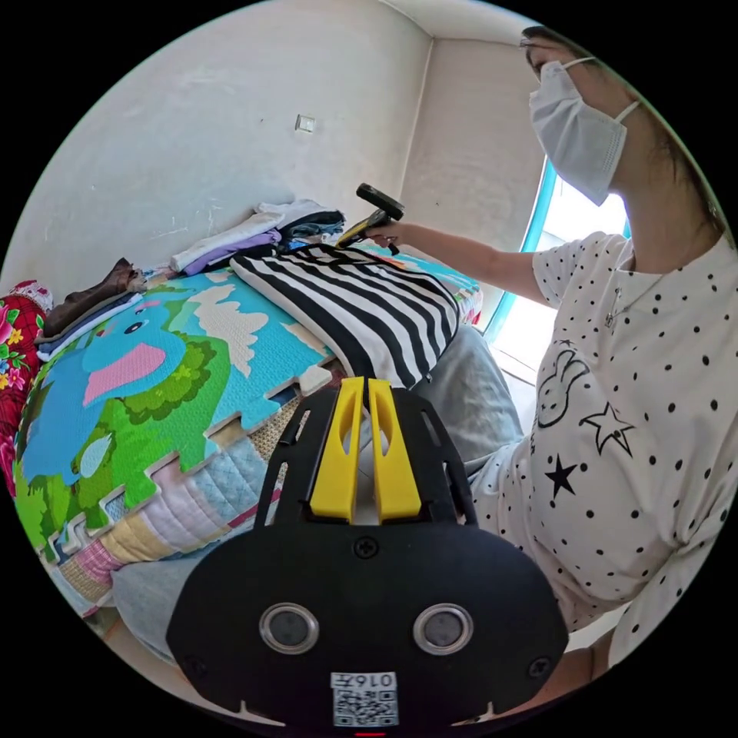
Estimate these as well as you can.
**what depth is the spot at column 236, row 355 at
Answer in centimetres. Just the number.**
31

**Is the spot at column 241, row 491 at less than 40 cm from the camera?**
Yes.

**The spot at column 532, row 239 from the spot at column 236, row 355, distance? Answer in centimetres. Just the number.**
226

